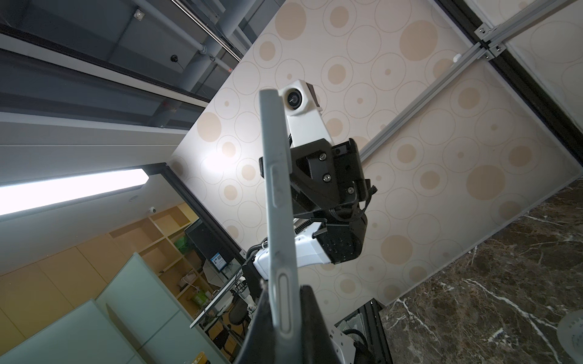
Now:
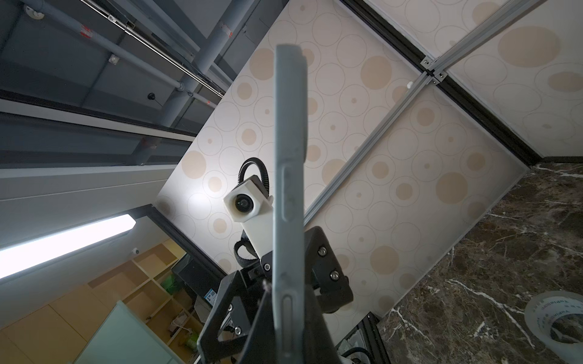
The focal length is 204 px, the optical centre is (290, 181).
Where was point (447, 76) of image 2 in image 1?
[505, 50]
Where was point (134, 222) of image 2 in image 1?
[147, 177]
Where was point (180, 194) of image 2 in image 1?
[194, 156]
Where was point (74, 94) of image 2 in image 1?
[100, 48]
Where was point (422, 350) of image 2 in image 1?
[426, 345]
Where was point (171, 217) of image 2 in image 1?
[183, 178]
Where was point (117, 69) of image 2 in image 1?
[142, 24]
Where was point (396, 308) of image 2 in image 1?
[402, 299]
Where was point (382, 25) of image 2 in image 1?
out of view
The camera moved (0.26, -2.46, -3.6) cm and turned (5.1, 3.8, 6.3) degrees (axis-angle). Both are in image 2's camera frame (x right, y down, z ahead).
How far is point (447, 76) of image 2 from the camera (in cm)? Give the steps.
In image 1: (505, 50)
Lens distortion: small, but non-square pixels can throw off triangulation
Depth ≈ 65.6 cm
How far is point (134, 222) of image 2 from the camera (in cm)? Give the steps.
In image 1: (147, 177)
Lens distortion: small
Corrected for the turn = (147, 177) rotated by (-5.1, -3.8, -6.3) degrees = (126, 213)
Parallax in y = 213 − 222 = -9 px, too small to triangulate
Depth ≈ 70.1 cm
